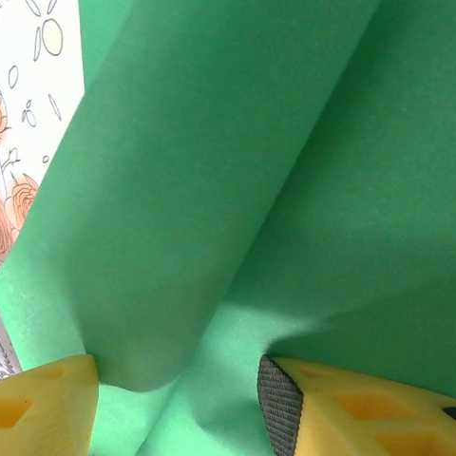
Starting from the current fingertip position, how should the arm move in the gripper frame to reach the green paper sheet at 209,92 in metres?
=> 0.004 to the right, 0.066 up, 0.003 back
